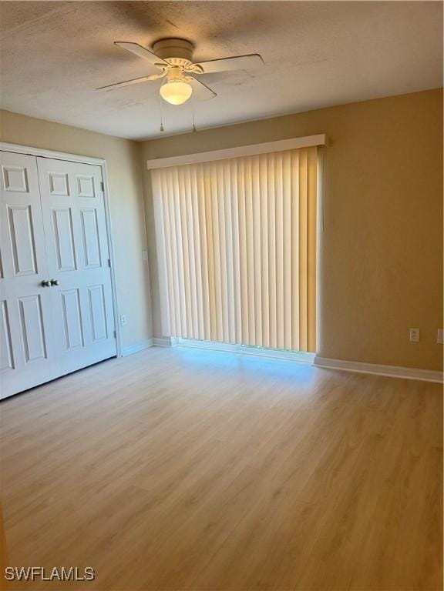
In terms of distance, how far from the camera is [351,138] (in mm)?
3600

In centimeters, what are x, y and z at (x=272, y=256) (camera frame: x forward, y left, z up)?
(405, -51, 40)

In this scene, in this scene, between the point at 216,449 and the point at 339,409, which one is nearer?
the point at 216,449

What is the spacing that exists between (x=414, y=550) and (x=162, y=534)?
1.13 meters

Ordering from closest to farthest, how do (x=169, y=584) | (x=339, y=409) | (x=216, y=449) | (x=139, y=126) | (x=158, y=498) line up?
(x=169, y=584) → (x=158, y=498) → (x=216, y=449) → (x=339, y=409) → (x=139, y=126)

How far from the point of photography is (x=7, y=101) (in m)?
3.16

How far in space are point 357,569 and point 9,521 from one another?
167cm

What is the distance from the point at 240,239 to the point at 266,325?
37.3 inches

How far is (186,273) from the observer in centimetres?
468

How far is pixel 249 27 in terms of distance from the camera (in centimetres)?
211

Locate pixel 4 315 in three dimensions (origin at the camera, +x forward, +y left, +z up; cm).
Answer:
(342, 186, -17)

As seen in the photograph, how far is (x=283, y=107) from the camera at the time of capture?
3592 mm

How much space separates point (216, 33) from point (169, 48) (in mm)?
275

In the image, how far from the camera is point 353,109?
11.7 ft

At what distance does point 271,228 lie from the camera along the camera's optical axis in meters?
4.00

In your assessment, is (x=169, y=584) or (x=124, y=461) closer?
(x=169, y=584)

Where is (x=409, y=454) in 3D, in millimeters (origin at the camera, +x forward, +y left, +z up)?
(2436, -1145, -971)

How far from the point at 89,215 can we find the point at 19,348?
1517 mm

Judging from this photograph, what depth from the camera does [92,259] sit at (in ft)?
13.9

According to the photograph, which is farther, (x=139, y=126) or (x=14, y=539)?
(x=139, y=126)

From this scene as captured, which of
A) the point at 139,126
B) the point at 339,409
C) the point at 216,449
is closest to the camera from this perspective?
the point at 216,449

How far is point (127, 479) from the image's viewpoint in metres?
2.31

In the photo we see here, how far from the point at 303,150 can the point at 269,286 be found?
1353 mm
